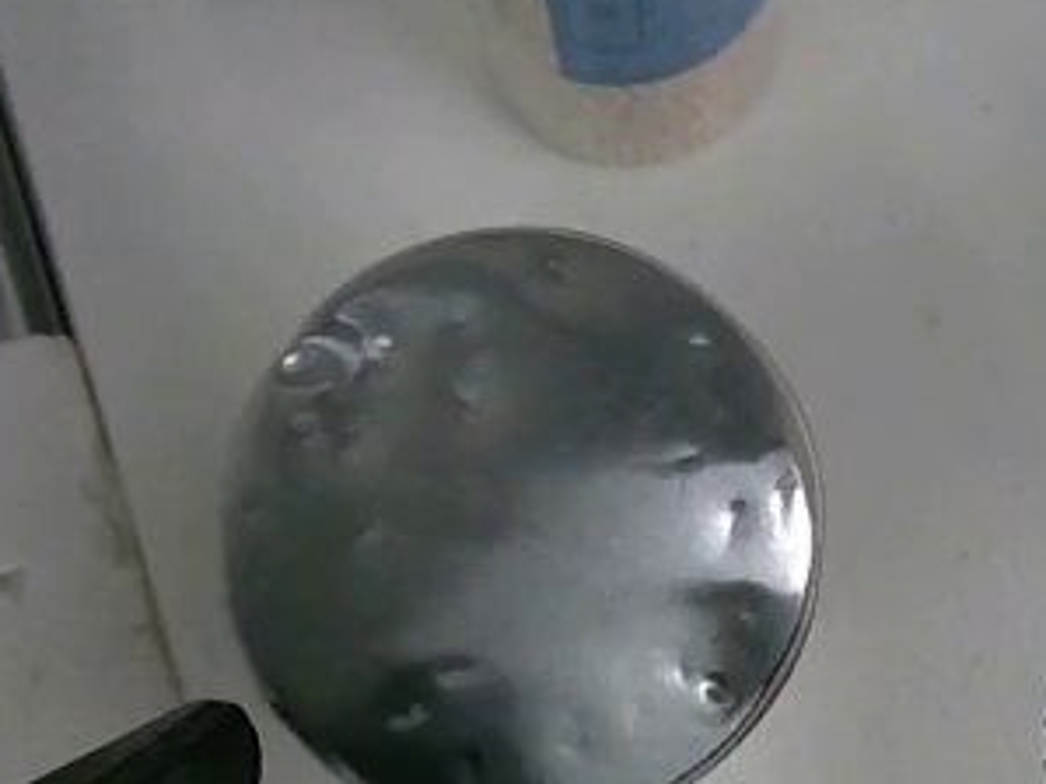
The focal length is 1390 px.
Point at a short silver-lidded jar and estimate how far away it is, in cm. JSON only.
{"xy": [523, 526], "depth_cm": 12.5}
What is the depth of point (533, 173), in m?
0.282
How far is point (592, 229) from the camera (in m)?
0.281
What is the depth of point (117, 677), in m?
0.271
